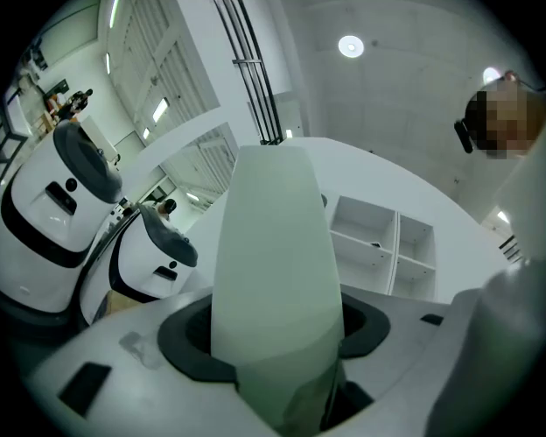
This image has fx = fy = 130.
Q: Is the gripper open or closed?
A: It isn't clear from this view, as no gripper jaws can be plainly made out.
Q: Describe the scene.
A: A wide fisheye view shows a bright indoor room with white walls, ceiling lights and an empty white shelf unit. A long, smooth, pale panel-like piece stands out in the centre, with dark parts on either side of its base. Two white and black machines are on the left, and a person with a blurred face is at the upper right.
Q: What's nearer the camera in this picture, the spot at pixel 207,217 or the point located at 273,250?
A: That would be the point located at 273,250.
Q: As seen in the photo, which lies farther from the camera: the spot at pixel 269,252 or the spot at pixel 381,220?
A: The more distant is the spot at pixel 381,220.
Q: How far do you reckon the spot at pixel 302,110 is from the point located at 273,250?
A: That's roughly 3.89 m.
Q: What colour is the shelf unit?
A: White.
